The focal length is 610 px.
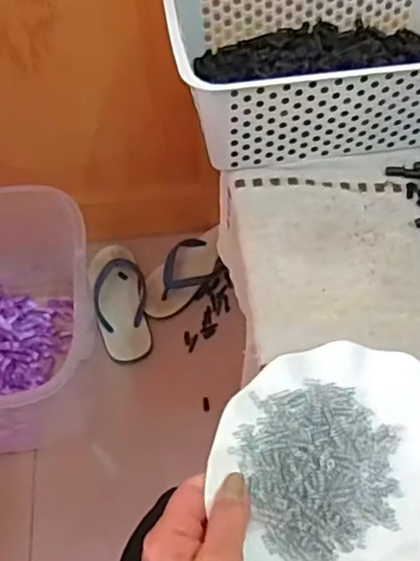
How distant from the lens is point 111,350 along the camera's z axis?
3.428ft

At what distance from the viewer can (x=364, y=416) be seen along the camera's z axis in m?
0.423

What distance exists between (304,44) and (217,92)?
0.542ft

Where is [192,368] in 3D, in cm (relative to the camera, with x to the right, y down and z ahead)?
(-2.9, 15.4, 106.4)

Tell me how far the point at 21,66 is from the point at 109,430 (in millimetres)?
570

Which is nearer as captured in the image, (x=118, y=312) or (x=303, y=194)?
(x=303, y=194)

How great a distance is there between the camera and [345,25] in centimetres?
68.5

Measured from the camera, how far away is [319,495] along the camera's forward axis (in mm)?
389

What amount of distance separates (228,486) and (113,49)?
665 millimetres

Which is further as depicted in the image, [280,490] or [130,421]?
[130,421]

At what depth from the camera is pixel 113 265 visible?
3.701 feet

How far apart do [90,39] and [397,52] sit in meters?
0.407

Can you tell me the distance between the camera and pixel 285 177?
59.7cm

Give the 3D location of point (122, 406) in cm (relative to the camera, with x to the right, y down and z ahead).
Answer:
(-14.8, 21.6, 104.2)

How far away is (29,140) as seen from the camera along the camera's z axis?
101.8cm

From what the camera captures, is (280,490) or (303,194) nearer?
(280,490)

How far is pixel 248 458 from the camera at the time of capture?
1.332 ft

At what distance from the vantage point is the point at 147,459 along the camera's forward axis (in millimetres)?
1039

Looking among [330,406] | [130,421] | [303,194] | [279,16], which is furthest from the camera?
[130,421]

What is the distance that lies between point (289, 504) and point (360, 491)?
0.160 ft

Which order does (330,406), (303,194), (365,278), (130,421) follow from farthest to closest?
1. (130,421)
2. (303,194)
3. (365,278)
4. (330,406)

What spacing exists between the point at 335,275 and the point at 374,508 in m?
0.216

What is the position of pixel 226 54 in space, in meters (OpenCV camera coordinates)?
(0.019, -0.244, 0.680)
